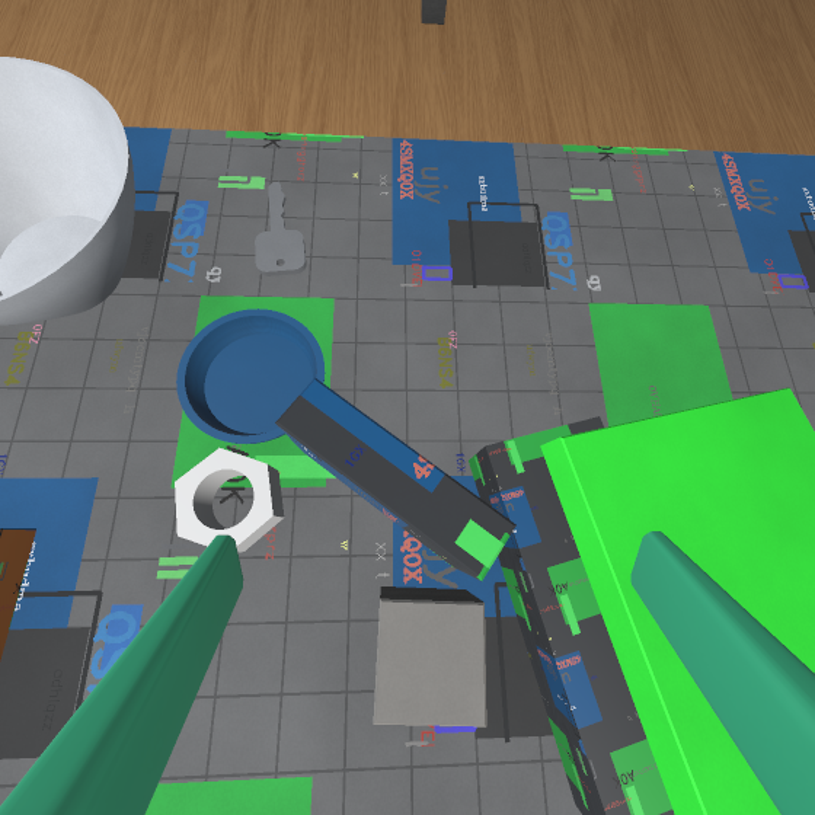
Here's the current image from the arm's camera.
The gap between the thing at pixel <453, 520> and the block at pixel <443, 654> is 0.8 centimeters.
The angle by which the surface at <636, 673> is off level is 73 deg.
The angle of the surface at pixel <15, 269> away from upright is 90 deg.
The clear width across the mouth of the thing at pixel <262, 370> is 5.1 centimeters.
